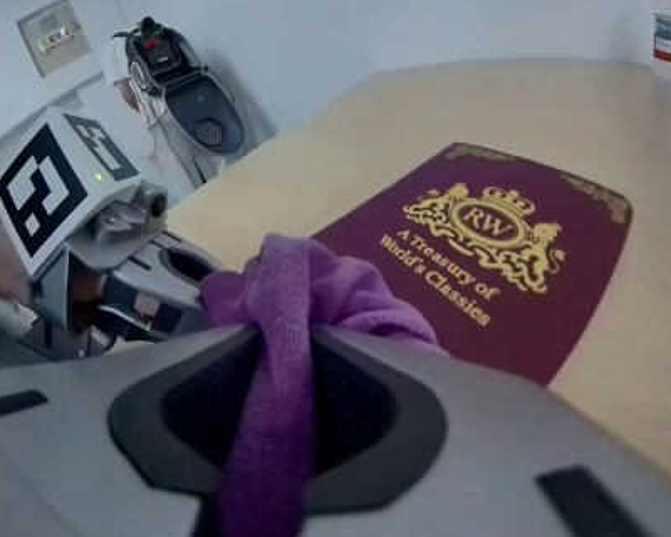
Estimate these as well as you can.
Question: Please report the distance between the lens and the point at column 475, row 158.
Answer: 19.3 centimeters

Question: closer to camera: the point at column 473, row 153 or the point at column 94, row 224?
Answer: The point at column 94, row 224

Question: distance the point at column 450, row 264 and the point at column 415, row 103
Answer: 44.0 centimeters

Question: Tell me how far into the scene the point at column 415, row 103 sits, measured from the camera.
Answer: 43.2 centimeters

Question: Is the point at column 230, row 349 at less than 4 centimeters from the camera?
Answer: Nope

